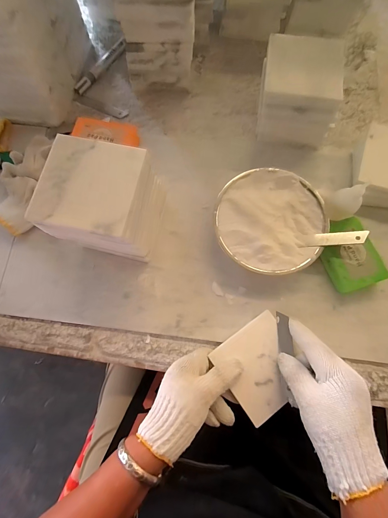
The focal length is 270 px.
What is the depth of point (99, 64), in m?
0.477
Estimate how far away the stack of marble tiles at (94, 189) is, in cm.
33.9
